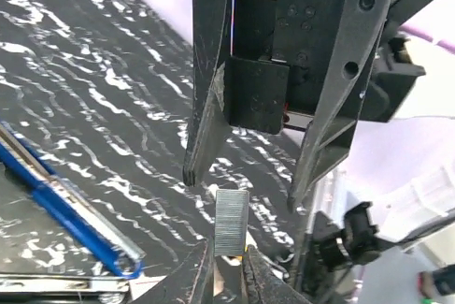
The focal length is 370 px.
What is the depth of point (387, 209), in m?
0.561
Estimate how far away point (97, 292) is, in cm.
38.1
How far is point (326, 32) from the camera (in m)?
0.211
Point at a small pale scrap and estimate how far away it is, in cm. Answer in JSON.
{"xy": [231, 201], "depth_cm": 14.4}
